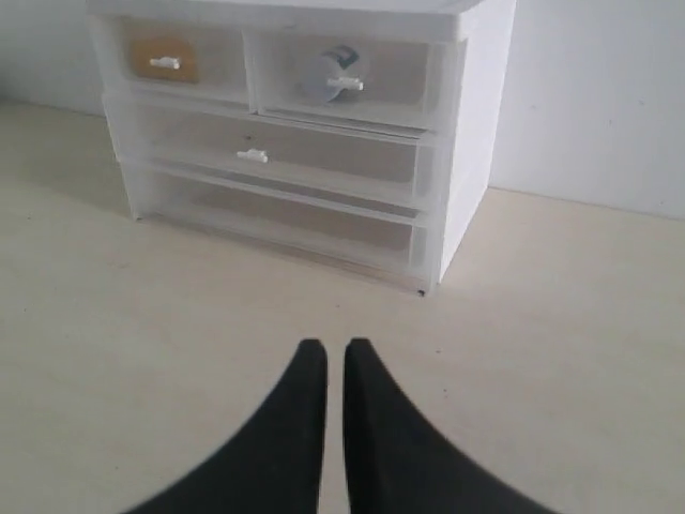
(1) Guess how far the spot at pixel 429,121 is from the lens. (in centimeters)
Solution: About 41.5 centimeters.
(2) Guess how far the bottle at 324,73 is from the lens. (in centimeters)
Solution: About 43.4 centimeters.
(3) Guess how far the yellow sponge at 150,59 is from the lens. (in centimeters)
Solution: About 49.7 centimeters.
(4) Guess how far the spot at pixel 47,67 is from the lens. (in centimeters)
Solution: About 91.3 centimeters.
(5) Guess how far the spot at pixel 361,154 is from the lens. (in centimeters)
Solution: About 45.9 centimeters.
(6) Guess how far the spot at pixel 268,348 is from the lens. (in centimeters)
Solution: About 41.8 centimeters.
